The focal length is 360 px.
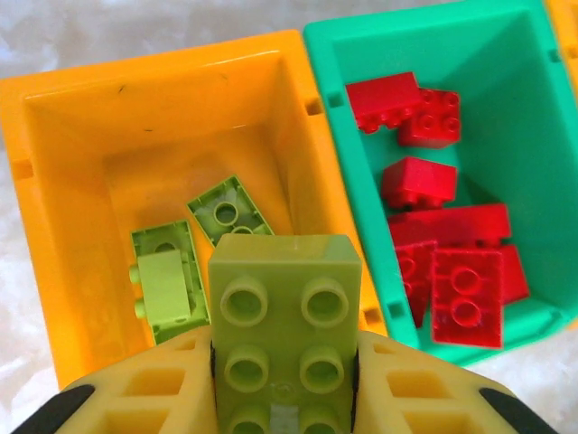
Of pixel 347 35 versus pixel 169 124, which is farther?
pixel 169 124

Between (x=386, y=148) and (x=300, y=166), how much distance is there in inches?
3.58

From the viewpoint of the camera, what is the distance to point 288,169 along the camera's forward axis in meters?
0.189

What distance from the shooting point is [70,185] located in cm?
15.2

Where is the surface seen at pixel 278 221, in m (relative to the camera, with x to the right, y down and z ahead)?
(-0.003, 0.001, 0.216)

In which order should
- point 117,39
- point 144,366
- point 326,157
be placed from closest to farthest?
point 144,366 < point 326,157 < point 117,39

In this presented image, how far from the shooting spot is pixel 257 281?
70 mm

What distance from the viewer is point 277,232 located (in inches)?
8.49

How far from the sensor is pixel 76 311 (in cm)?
12.9

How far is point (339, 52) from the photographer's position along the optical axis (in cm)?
16.0

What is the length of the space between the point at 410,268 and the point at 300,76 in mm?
106

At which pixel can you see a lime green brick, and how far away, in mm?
(284, 316), 72 mm

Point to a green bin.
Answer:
[343,63]

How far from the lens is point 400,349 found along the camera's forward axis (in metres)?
0.079

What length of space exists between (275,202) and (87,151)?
4.11 inches

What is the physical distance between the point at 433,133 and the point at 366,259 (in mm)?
114

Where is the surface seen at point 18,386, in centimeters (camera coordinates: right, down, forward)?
(-14.3, 9.0, 18.9)

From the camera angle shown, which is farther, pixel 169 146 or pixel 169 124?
pixel 169 146

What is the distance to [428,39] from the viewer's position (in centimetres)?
17.0
